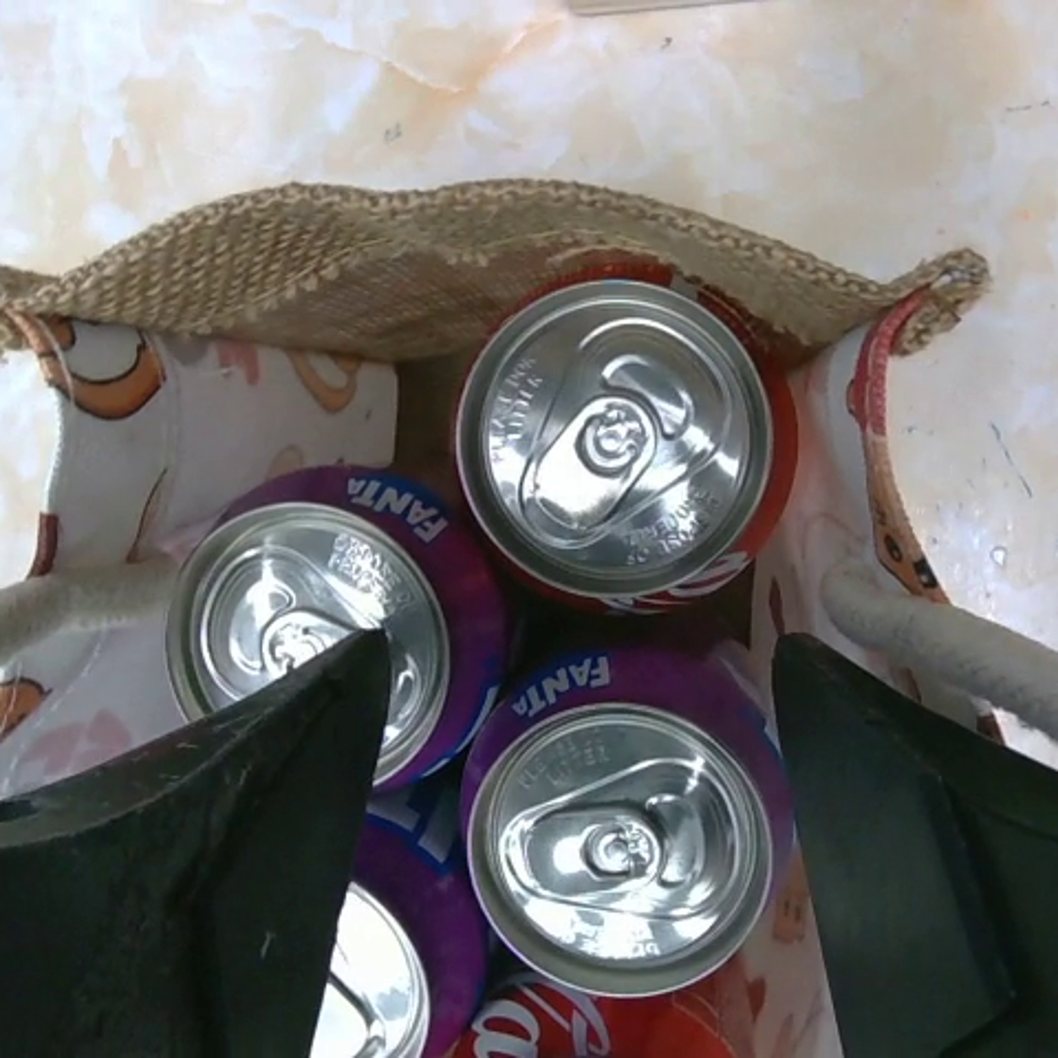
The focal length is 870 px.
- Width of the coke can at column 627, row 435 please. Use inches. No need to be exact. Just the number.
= 2
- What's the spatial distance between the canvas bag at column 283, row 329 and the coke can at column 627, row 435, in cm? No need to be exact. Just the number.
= 7
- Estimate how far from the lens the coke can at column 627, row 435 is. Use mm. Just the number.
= 145
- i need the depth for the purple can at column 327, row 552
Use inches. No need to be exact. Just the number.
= 6
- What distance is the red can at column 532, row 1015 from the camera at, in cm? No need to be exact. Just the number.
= 17
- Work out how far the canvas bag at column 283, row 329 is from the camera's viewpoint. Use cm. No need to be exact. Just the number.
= 16
